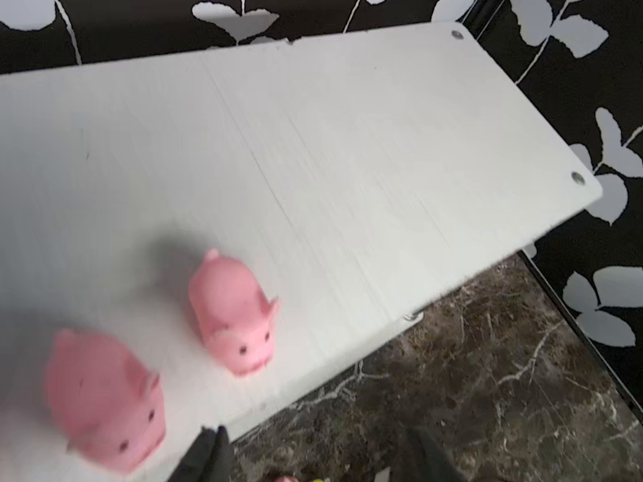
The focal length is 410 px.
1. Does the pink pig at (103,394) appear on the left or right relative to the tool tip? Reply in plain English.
From what I can see, left.
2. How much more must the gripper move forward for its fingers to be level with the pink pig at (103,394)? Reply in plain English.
The pink pig at (103,394) is 3.5 centimeters ahead.
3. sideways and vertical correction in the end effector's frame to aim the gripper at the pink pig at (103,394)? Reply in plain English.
The gripper should go 7.0 centimeters left and 2.4 centimeters down.
